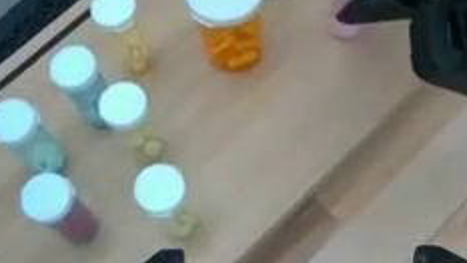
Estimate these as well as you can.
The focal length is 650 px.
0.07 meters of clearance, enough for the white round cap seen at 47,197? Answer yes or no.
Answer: Yes
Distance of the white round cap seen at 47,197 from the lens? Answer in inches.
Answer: The white round cap seen at 47,197 is at a depth of 13.3 inches.
